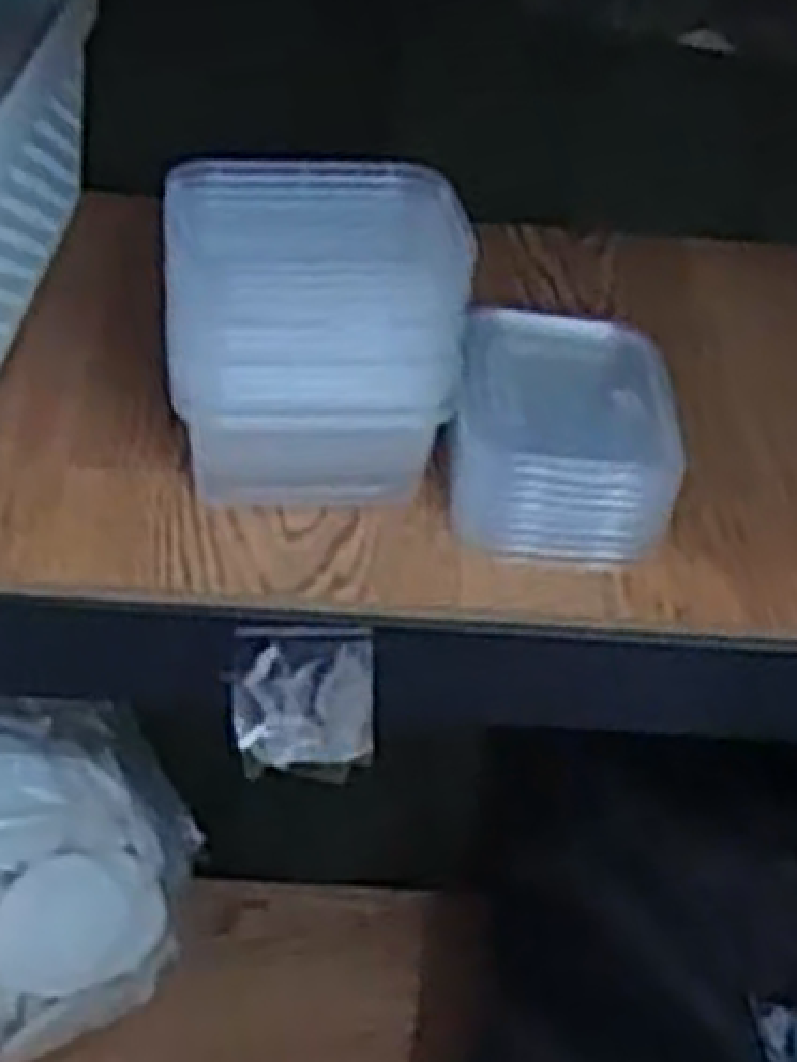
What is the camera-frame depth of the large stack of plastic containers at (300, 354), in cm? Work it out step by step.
Edge pixels: (319, 162), (319, 507)
Physical span parallel to the image plane ≈ 13.1 cm
Span in the image = 507 - 162 = 345 px
Focal length ≈ 1650 px
Distance = focal length × physical span / span in the image = 1650 × 13.1 / 345 = 62.7 cm
